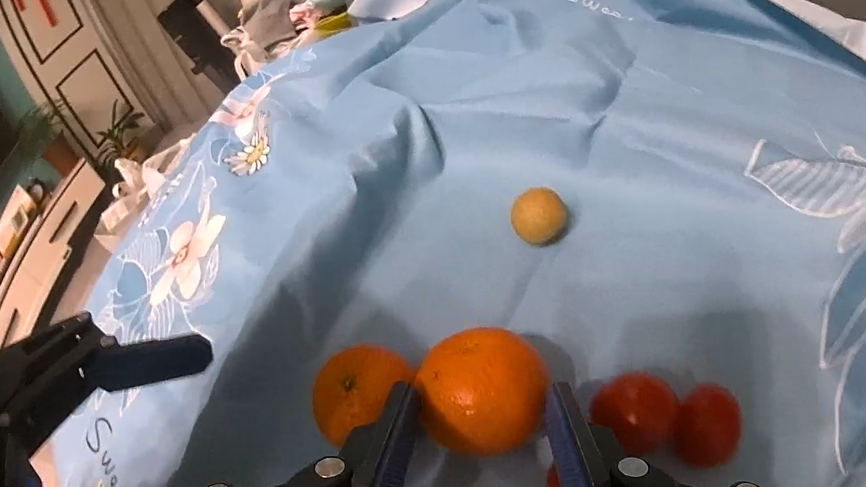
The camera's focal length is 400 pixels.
Query: A graduated filter darkens the photo progressively toward its top edge. Which of the larger orange at (482, 390) or the pale round fruit at (539, 216) gets darkened more?
Result: the pale round fruit
Query: For a loop over y counting up from 0 in top-left-origin pixel coordinates, which is reached first, the larger orange at (482, 390) or the pale round fruit at (539, 216)?
Result: the pale round fruit
Query: Bucketing x into two bins where bin 0 is the right half, which does the part of the blue floral cloth at (650, 120) fall in, column 1 or column 0?
Result: column 0
